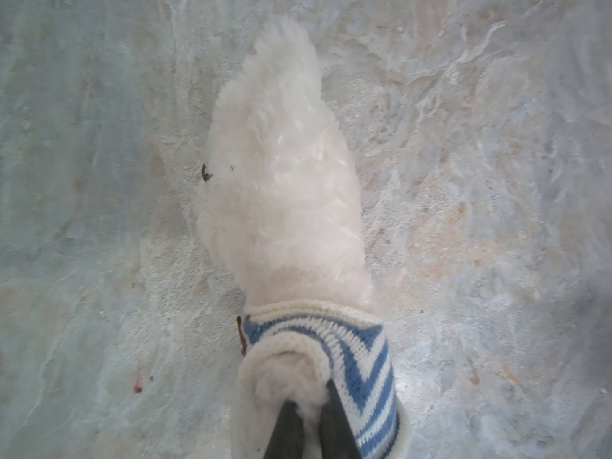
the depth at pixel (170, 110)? Close to 28.2cm.
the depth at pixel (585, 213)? Close to 32.1cm.
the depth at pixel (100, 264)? Close to 25.3cm.
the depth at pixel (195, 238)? Close to 26.6cm.
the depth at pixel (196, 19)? Close to 29.9cm.
